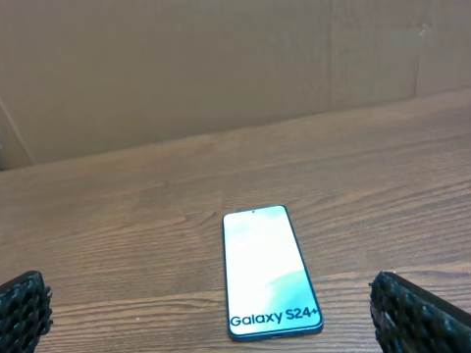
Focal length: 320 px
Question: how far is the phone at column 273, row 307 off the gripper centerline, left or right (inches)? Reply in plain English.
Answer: Relative to the jaws, the side-to-side position of the phone at column 273, row 307 is 2.3 in to the right.

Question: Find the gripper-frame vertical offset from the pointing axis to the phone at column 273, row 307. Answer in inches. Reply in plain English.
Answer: The up/down move of the end effector in its own frame that lines it up with the phone at column 273, row 307 is 5.3 in down.

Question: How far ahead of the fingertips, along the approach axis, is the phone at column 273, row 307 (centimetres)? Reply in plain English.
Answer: Moving straight along its axis, the tool tip reaches the level of the phone at column 273, row 307 after 11.4 cm.

